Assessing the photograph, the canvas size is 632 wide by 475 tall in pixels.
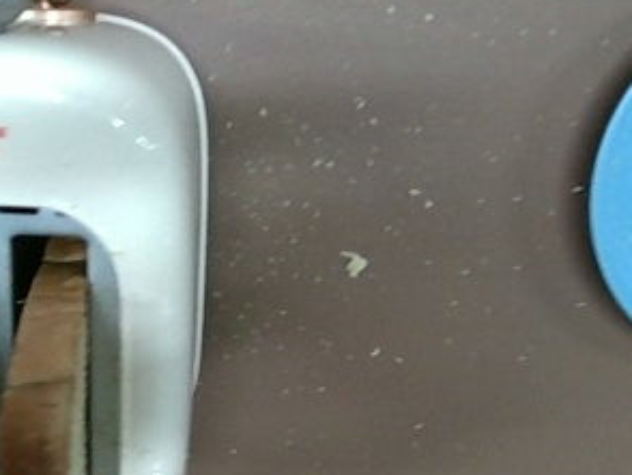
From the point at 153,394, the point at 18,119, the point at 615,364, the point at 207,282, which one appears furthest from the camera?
the point at 615,364

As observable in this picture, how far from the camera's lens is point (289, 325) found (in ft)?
1.465

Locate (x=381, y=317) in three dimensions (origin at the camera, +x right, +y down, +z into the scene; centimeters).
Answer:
(3.3, 4.2, 45.1)

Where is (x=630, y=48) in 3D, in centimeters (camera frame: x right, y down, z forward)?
(15.2, -9.3, 42.5)

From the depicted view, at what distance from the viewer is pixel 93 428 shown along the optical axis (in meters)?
0.279

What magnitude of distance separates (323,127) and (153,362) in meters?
0.184

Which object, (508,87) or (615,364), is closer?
(508,87)

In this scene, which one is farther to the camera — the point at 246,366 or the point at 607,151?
the point at 246,366

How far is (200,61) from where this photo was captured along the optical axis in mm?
400

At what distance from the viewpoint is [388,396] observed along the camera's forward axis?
18.32 inches

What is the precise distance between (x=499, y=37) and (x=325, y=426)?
22.4cm

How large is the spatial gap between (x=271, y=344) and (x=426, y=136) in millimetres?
136

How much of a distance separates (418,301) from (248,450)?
125 mm

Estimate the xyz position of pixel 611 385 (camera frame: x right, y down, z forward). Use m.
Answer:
(0.159, 0.080, 0.479)

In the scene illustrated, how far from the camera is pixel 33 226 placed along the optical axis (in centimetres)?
25.5

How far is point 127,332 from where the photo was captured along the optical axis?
0.265 m

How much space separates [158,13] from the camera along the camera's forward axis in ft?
1.281

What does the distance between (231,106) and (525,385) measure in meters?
0.222

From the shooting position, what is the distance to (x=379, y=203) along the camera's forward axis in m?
0.432

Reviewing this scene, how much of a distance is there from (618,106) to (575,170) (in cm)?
4.4

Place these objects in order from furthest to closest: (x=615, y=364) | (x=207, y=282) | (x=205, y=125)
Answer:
(x=615, y=364)
(x=207, y=282)
(x=205, y=125)

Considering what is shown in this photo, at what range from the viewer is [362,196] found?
1.411 feet
